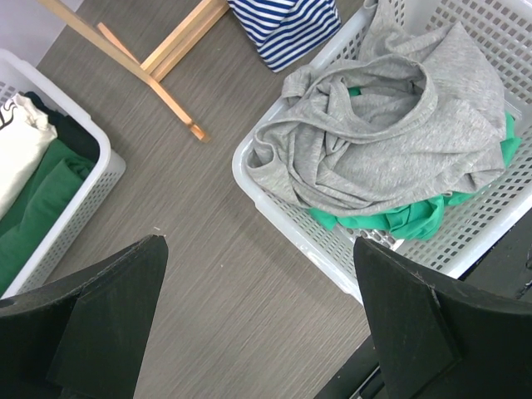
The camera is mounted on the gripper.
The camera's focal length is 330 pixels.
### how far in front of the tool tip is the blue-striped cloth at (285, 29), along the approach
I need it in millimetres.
378

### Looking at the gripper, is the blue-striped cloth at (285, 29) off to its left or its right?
right

